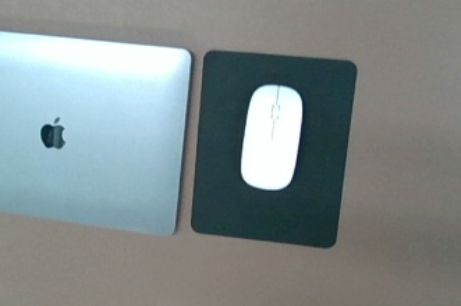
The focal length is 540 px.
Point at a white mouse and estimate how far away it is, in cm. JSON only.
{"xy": [272, 134], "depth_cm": 58.1}
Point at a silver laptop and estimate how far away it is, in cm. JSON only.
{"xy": [55, 127], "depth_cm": 61.6}
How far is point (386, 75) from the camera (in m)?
0.57
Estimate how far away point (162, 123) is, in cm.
59.6
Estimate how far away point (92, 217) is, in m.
0.63
